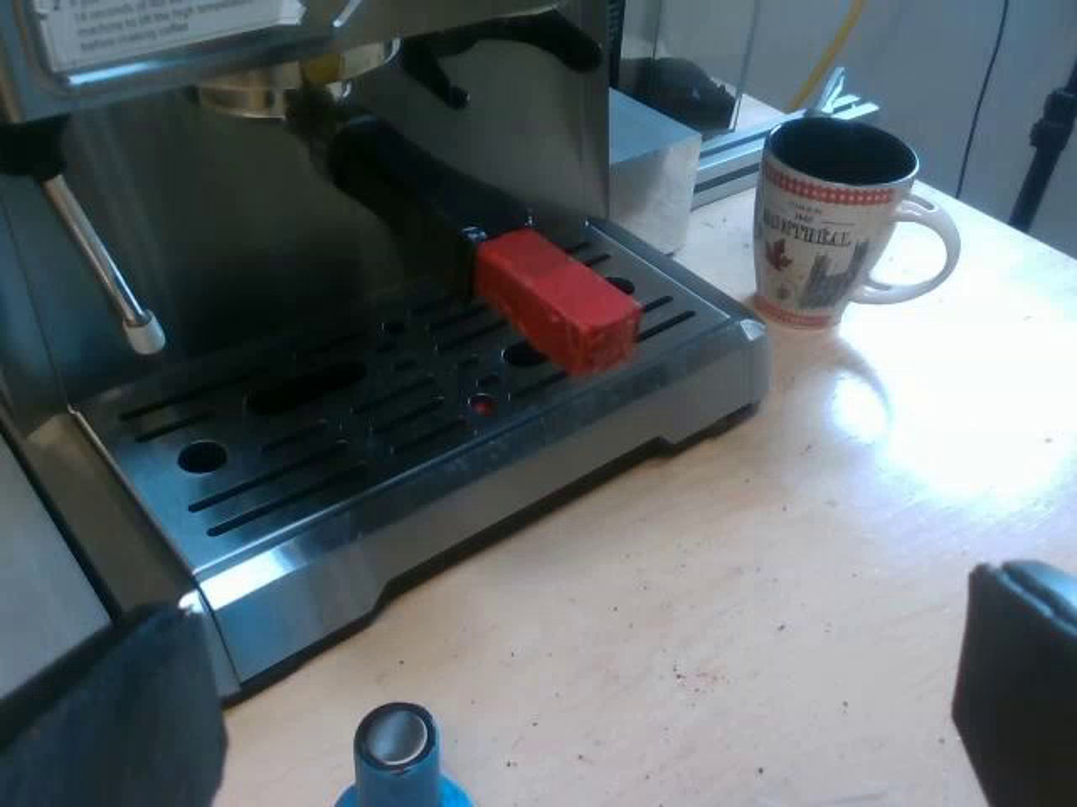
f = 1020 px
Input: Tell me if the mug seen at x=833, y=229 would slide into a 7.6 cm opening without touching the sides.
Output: no
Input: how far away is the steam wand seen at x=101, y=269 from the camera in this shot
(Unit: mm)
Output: ~384 mm
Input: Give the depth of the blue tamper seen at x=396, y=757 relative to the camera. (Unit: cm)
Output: ~29.6 cm
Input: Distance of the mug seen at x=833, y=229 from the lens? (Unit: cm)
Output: ~54.5 cm
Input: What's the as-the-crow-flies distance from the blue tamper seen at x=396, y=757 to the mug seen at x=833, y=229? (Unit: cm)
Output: ~37.5 cm
